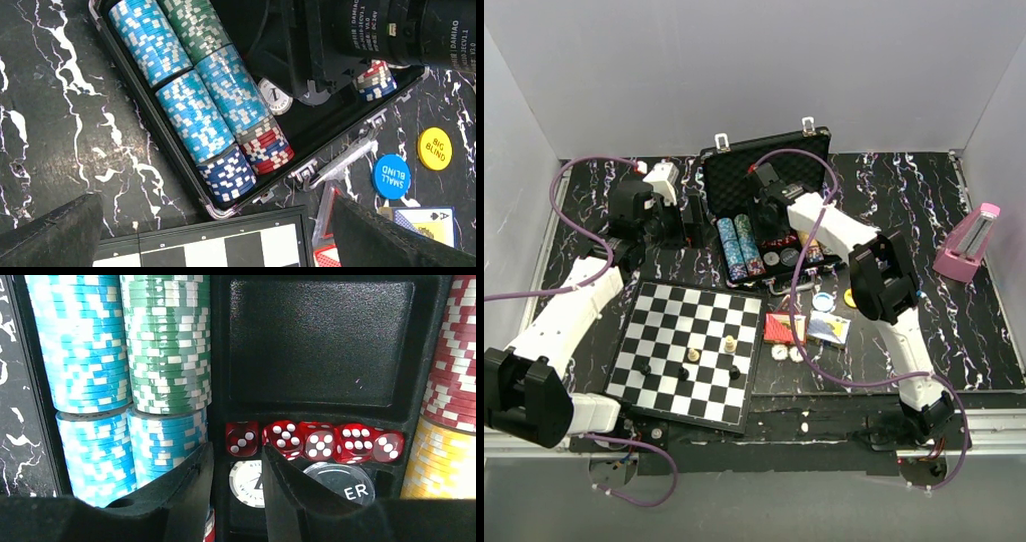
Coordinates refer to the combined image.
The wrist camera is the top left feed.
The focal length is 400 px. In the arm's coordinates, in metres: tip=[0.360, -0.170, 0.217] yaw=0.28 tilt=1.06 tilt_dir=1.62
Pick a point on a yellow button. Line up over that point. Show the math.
Yellow button: pixel (434, 146)
Going straight down, the gripper lands at: (129, 210)
Error right in the picture ≈ 0.348 m
Error up in the picture ≈ 0.077 m
Picture right, in the arm's axes = (cos(yaw), sin(yaw)) = (cos(0.28), sin(0.28)) = (0.961, 0.276)
Picture up, in the arm's axes = (-sin(yaw), cos(yaw)) = (-0.276, 0.961)
Move = error right · picture right + error up · picture up = 0.348 · (0.961, 0.276) + 0.077 · (-0.276, 0.961) = (0.313, 0.170) m
New position = tip + move = (0.360, -0.170) + (0.313, 0.170) = (0.673, 0.000) m
Distance to move = √(0.313² + 0.170²) = 0.356 m
Lined up before moving (within 0.02 m)? 0.356 ≥ 0.02, so no
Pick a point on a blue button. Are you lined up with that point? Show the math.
Blue button: pixel (391, 174)
Going straight down, the gripper lands at: (129, 210)
Error right in the picture ≈ 0.282 m
Error up in the picture ≈ 0.041 m
Picture right, in the arm's axes = (cos(yaw), sin(yaw)) = (cos(0.28), sin(0.28)) = (0.961, 0.276)
Picture up, in the arm's axes = (-sin(yaw), cos(yaw)) = (-0.276, 0.961)
Move = error right · picture right + error up · picture up = 0.282 · (0.961, 0.276) + 0.041 · (-0.276, 0.961) = (0.260, 0.117) m
New position = tip + move = (0.360, -0.170) + (0.260, 0.117) = (0.620, -0.053) m
Distance to move = √(0.260² + 0.117²) = 0.285 m
Lined up (within 0.02 m)? 0.285 ≥ 0.02, so no
